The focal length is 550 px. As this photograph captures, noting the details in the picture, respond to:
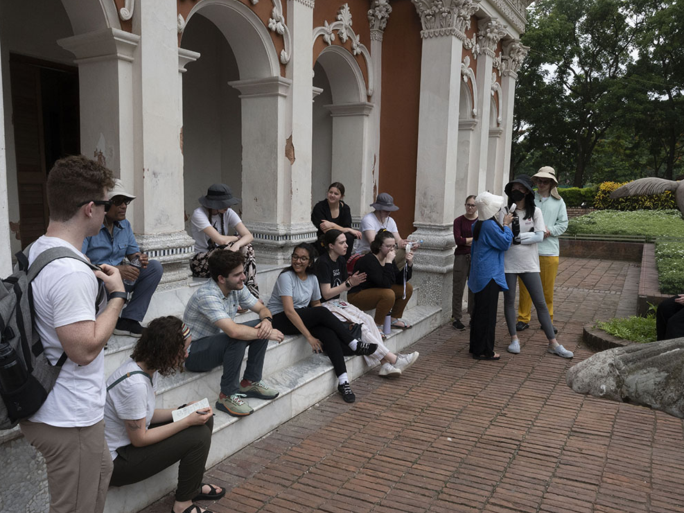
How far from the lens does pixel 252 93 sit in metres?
6.62

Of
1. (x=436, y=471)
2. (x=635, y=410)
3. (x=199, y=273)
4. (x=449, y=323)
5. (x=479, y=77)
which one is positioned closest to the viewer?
(x=436, y=471)

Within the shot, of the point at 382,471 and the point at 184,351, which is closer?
the point at 184,351

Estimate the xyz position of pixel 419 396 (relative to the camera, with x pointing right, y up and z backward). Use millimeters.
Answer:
(725, -1310, -5106)

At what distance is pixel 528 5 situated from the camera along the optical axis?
1153cm

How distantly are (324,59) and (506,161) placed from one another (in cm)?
613

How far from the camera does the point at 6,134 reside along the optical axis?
253 inches

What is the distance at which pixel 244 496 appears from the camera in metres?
3.44

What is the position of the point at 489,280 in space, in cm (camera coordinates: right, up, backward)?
(164, -27, -607)

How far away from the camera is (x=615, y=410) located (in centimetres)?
479

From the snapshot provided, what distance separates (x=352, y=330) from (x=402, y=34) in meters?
5.14

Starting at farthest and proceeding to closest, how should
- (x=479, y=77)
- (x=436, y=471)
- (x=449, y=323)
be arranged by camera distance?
(x=479, y=77) > (x=449, y=323) > (x=436, y=471)

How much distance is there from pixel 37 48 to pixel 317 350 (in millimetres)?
4979

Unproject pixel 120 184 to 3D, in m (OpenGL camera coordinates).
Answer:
(-1.68, 0.55, -4.21)

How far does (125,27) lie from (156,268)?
2050 millimetres

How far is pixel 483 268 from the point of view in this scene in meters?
6.11

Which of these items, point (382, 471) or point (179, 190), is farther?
point (179, 190)

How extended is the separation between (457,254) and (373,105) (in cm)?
272

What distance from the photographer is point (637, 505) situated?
3.37 m

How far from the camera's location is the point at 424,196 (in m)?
8.25

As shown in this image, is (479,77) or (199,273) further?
(479,77)

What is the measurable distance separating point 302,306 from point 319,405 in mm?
902

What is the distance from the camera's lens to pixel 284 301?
493 centimetres
